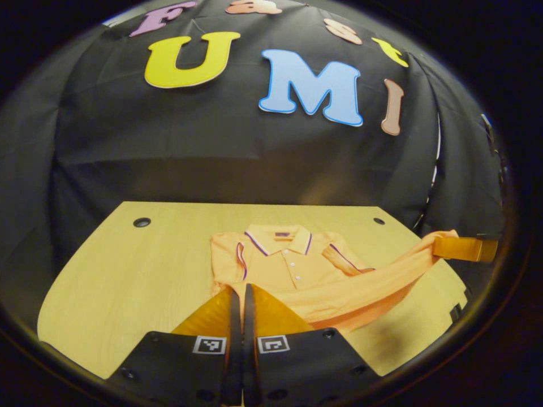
Would you say point (266, 289) or point (392, 173) is farther from the camera? Of point (266, 289) and point (392, 173), the more remote from the camera is point (392, 173).
Depth estimate for point (290, 110), please. Point (290, 110) appears at a camera distance of 54.4cm.
Point (184, 251) closer than point (323, 247)? Yep
